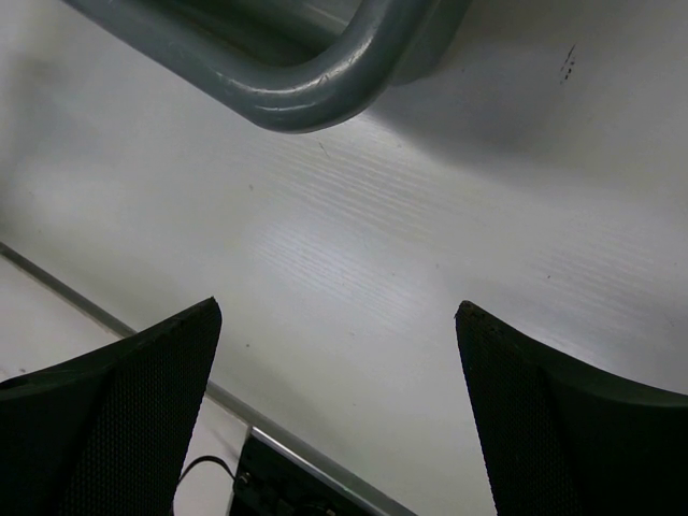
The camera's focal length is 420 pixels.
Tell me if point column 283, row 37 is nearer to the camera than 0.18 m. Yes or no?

no

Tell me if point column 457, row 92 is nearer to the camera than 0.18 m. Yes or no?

no

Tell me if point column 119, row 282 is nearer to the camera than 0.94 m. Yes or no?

yes

